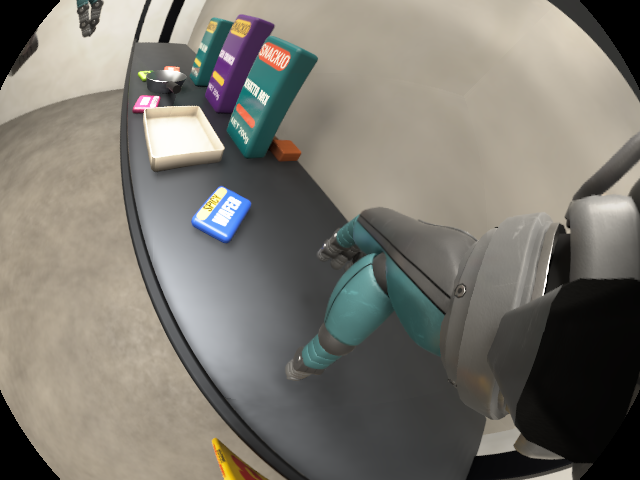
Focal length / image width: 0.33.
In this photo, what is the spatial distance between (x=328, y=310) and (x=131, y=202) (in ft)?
0.908

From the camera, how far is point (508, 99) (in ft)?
0.726

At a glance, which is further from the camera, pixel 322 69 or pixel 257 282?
pixel 322 69

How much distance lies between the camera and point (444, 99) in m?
0.307

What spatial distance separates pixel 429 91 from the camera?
31.9cm

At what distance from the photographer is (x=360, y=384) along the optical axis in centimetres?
25.6

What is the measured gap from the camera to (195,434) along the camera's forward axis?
21.13 inches

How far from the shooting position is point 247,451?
59.4 cm

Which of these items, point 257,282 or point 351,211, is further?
point 351,211

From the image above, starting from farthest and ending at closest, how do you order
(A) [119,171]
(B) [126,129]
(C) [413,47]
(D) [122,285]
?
(A) [119,171] → (D) [122,285] → (C) [413,47] → (B) [126,129]

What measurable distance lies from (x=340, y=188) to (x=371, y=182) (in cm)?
9.0

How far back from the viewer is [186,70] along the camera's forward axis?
21.59 inches

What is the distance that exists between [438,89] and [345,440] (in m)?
0.612

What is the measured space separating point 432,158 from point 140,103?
0.680 metres

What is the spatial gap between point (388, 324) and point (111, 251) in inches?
51.89

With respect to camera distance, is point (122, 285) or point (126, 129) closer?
point (126, 129)

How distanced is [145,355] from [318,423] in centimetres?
94.6

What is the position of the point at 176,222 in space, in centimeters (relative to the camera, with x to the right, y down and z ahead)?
(-20.2, -2.5, 25.2)

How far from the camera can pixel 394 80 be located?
0.353 meters

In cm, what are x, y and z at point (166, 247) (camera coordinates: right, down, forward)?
(-19.9, 1.0, 22.6)

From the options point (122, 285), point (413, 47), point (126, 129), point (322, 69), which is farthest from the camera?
point (122, 285)

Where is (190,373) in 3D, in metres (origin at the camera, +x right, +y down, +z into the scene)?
(-0.121, 0.125, 0.145)

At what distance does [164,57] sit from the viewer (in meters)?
0.548
